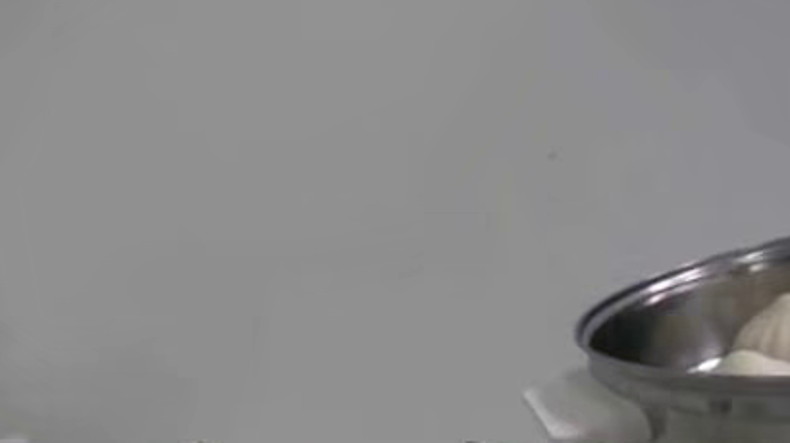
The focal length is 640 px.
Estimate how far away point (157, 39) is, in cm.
64.4
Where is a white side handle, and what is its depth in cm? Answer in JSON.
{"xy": [590, 418], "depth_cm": 30.9}
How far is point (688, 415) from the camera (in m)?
0.27
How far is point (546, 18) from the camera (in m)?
0.59
